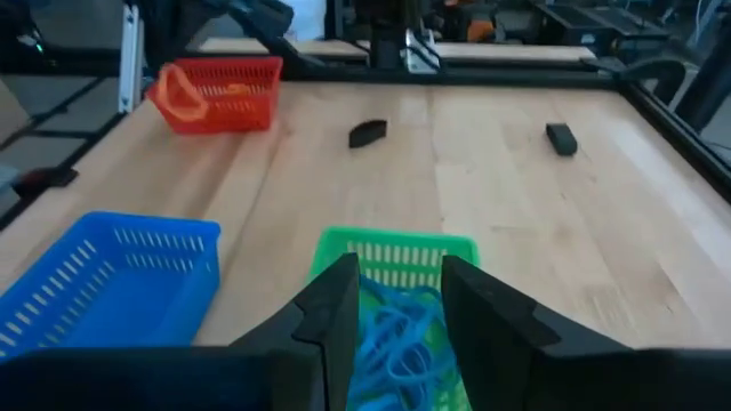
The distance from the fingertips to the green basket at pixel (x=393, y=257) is 17.2cm.
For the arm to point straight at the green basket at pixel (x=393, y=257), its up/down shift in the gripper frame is 8.0cm down.
